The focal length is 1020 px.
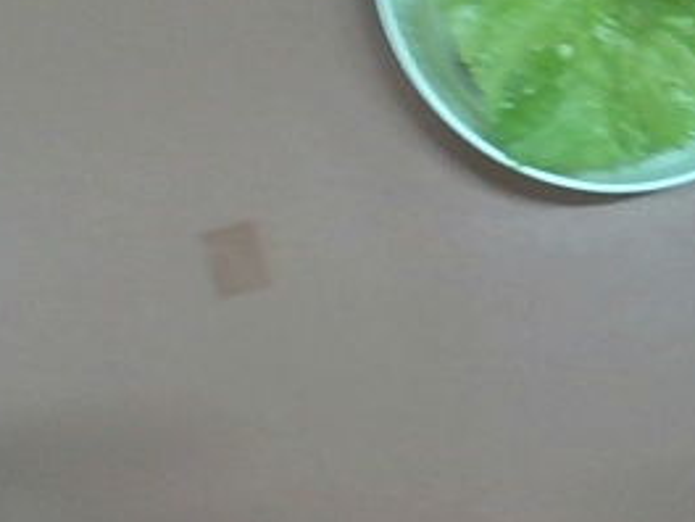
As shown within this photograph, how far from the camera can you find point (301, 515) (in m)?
0.44

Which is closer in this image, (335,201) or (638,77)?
(638,77)

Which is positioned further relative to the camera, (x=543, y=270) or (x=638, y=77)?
(x=543, y=270)

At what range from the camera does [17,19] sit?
43.8 cm

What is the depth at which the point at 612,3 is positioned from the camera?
41.7 cm

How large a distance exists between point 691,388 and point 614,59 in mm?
147

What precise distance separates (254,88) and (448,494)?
0.637 ft

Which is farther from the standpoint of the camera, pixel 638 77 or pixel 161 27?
pixel 161 27

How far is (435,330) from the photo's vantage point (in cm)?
44.4

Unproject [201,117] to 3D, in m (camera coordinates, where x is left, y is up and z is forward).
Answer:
(0.062, 0.060, 0.441)

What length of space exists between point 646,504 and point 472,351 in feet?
0.34

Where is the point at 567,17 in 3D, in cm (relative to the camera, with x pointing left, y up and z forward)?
(-8.6, 9.5, 41.5)

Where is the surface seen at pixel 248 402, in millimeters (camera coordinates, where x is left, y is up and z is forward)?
(43, -61, 439)

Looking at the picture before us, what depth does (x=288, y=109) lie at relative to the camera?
0.44m

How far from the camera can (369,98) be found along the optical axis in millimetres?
445

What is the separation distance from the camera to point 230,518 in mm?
437

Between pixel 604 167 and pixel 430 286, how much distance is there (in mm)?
86

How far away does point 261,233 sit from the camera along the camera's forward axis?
1.448 ft

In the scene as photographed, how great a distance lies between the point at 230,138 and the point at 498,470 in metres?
0.18

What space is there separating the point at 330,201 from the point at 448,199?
51 millimetres

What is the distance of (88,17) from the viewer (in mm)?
440
